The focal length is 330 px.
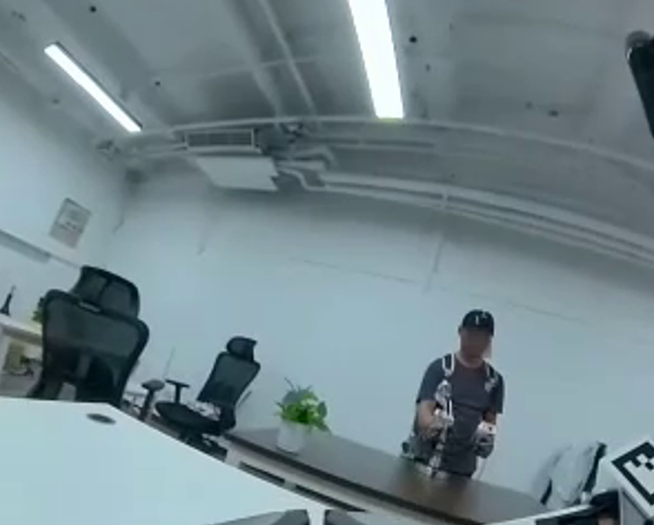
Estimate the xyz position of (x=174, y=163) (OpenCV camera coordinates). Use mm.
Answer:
(-2055, -1419, 4447)

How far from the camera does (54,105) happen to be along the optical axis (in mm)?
3263

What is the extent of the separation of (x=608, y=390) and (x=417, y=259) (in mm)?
1964

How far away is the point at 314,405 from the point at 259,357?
2190 mm

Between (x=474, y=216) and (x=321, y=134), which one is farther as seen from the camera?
(x=321, y=134)

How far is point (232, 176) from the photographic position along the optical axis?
12.064 feet

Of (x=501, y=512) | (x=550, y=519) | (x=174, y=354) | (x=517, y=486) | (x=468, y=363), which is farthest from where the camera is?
(x=174, y=354)

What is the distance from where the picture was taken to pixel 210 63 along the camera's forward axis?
10.054 ft

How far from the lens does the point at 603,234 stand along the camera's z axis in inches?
87.06

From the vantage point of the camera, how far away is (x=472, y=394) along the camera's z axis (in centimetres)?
145.7

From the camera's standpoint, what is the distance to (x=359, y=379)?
270.0 centimetres

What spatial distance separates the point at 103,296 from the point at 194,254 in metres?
2.68

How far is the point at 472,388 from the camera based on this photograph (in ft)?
4.83

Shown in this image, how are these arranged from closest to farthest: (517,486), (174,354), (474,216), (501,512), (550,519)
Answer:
1. (550,519)
2. (501,512)
3. (517,486)
4. (474,216)
5. (174,354)

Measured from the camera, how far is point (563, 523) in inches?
6.90

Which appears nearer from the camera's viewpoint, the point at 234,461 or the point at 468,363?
the point at 234,461

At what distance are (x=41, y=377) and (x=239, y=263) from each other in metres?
2.50

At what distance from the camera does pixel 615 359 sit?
2174 mm

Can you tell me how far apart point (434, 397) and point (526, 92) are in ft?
8.62

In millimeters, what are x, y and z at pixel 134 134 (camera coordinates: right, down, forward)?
(-2250, -1613, 3723)

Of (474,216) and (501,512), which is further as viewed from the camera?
(474,216)

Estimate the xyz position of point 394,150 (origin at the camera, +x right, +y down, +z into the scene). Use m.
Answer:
(0.611, -1.035, 3.083)

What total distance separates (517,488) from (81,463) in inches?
109.26
